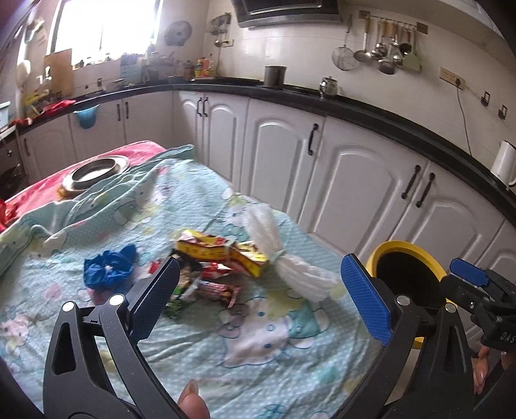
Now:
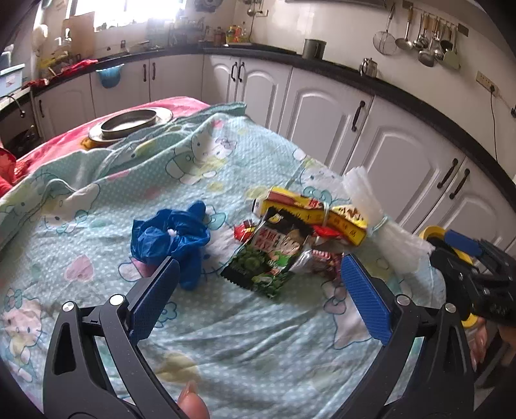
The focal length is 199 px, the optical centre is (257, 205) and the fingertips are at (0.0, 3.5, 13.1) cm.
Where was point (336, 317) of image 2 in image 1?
[227, 340]
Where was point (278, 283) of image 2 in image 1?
[176, 308]
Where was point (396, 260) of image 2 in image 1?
[300, 290]
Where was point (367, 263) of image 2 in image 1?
[273, 293]
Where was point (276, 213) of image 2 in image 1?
[175, 253]
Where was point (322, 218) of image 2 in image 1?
[224, 254]
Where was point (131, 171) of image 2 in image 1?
[88, 220]
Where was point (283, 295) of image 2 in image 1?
[183, 317]
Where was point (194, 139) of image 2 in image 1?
[137, 189]
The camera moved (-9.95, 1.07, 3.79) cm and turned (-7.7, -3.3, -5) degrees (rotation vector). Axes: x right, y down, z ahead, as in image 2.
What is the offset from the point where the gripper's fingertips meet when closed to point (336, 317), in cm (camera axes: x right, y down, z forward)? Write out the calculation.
Same point in image 1: (227, 340)
Lens distortion: too large to triangulate
Depth by eye ≈ 14.5 cm
Right of the camera ≈ 7.0 cm
Down from the camera ≈ 9.9 cm
From the fingertips = (right, down, depth) - fingertips = (7.0, 9.9, 14.5) - (0.0, 3.5, 13.1) = (7.0, 6.4, 1.4) cm
Between the fingers? no
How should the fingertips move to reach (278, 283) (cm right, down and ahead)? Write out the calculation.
Same point in image 1: (176, 308)
Lens distortion: too large to triangulate
Depth by eye ≈ 15.5 cm
Right of the camera ≈ 1.7 cm
Down from the camera ≈ 6.5 cm
From the fingertips = (right, down, depth) - fingertips = (1.7, 6.5, 15.5) - (0.0, 3.5, 13.1) = (1.7, 3.0, 2.4) cm
Between the fingers? no
